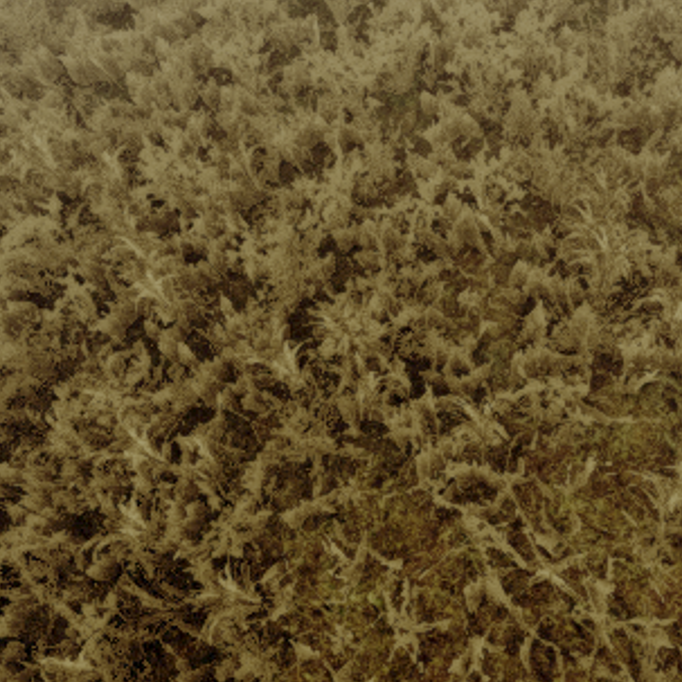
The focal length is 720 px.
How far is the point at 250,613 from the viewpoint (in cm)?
432

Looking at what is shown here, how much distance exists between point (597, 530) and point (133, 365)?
308 centimetres

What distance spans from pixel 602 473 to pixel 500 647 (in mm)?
1083

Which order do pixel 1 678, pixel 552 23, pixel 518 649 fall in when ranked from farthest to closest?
pixel 552 23 > pixel 1 678 > pixel 518 649

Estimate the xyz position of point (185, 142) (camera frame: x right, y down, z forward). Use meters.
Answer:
(-1.25, -1.61, 5.65)

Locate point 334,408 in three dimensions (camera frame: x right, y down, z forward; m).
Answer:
(-0.04, 0.39, 4.64)

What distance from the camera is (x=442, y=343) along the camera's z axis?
445 cm

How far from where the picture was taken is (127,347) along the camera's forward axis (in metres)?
5.28

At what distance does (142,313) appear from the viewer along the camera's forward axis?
5298mm

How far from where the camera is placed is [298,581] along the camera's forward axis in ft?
14.6

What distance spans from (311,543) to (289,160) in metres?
2.77

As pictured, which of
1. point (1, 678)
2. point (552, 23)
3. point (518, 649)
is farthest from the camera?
point (552, 23)

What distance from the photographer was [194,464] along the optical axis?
474 centimetres

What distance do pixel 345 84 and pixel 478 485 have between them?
9.68 ft

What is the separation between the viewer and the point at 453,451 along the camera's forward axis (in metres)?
4.22

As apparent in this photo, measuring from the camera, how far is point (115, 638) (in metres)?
4.56

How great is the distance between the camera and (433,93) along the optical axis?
550 centimetres

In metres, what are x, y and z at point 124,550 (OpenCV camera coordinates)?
(-1.24, 1.17, 4.39)

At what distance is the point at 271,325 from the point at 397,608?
1786 mm

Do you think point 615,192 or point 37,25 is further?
point 37,25

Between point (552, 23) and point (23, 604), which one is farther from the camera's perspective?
point (552, 23)

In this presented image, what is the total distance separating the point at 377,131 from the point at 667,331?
2.49 meters

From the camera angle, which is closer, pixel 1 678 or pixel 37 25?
pixel 1 678
